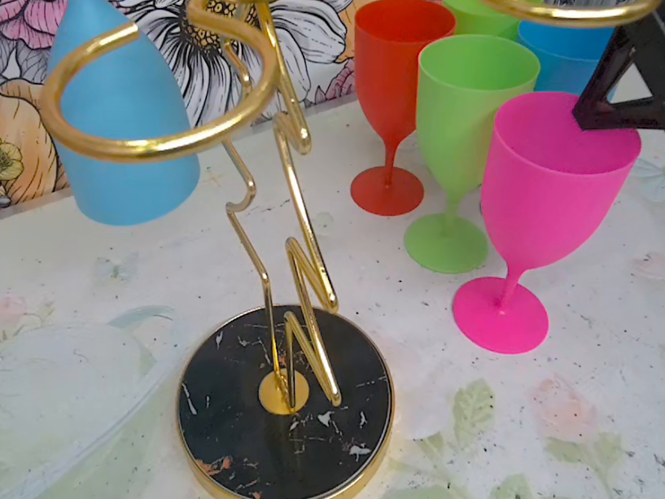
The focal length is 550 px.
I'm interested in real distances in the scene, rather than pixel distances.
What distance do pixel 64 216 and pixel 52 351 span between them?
0.164 meters

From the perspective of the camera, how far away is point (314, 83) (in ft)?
2.314

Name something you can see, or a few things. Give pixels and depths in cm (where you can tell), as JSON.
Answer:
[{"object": "wine glass", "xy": [122, 134]}, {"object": "rack", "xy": [287, 421], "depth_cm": 37.0}]

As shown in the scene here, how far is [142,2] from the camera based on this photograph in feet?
1.784

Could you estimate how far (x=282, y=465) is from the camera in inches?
13.71

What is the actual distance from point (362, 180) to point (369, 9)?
162mm

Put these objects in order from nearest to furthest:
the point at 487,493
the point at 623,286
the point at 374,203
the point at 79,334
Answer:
the point at 487,493 < the point at 79,334 < the point at 623,286 < the point at 374,203

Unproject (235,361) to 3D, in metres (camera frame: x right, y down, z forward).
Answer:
(-0.074, 0.078, 0.403)

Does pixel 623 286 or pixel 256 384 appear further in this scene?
pixel 623 286

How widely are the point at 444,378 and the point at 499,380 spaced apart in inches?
1.60

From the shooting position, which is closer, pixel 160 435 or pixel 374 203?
pixel 160 435

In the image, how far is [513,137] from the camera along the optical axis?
0.383m

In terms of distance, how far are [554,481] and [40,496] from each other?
13.40 inches

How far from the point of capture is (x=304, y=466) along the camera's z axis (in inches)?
13.68

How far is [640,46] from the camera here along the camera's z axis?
0.282 meters

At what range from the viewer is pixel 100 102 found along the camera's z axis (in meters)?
0.280

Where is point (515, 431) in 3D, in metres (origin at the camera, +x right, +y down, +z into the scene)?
(0.126, 0.119, 0.390)

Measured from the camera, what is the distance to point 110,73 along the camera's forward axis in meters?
0.278
